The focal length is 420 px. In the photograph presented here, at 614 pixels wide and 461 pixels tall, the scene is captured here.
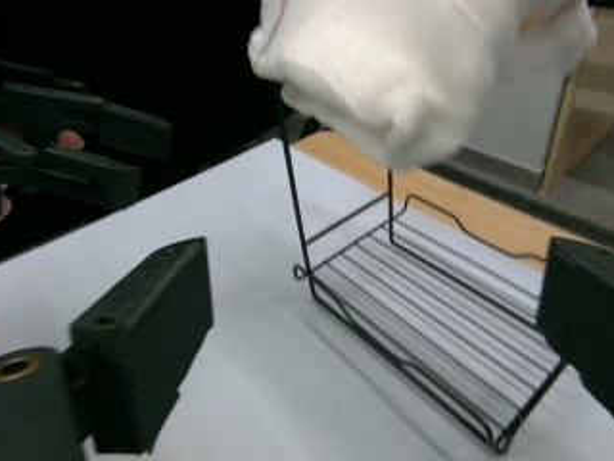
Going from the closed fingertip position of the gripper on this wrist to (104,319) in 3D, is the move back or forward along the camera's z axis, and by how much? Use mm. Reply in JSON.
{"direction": "back", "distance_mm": 44}

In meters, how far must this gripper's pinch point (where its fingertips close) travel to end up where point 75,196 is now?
0.168

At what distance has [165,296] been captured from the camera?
76 mm

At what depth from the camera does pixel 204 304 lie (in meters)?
0.093

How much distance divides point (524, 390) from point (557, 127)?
128.0 cm

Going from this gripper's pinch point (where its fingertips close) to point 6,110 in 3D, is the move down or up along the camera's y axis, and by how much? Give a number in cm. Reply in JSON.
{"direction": "up", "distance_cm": 7.3}

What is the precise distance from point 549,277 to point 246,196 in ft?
1.537

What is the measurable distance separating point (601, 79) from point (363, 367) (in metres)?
1.280

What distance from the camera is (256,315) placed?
0.383 m

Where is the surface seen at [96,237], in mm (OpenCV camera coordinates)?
(-247, 8, 509)

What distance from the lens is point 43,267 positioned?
0.475 m

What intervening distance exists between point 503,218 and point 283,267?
0.258 m

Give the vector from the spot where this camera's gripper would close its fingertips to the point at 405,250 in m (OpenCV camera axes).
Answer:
(0.084, 0.014, 0.308)

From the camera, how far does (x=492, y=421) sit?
278 mm

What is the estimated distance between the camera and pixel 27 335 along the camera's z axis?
0.403 m

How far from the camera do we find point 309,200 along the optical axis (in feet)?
1.677

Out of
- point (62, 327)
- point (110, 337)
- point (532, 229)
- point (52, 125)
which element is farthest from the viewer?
point (532, 229)

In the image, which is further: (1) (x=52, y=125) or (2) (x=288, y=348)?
(2) (x=288, y=348)

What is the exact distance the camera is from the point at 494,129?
146.3 cm

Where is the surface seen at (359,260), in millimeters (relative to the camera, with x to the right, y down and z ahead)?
(54, 30, 420)

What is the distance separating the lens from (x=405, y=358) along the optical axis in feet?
1.072

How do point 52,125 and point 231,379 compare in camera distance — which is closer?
point 52,125

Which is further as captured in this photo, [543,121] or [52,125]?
[543,121]

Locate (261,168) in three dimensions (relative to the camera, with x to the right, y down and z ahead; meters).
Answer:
(-0.061, -0.087, 0.586)

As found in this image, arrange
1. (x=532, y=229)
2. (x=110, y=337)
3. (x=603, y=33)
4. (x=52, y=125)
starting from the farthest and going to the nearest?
(x=603, y=33), (x=532, y=229), (x=52, y=125), (x=110, y=337)

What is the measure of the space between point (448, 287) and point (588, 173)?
4.769 ft

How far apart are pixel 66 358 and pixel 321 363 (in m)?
0.286
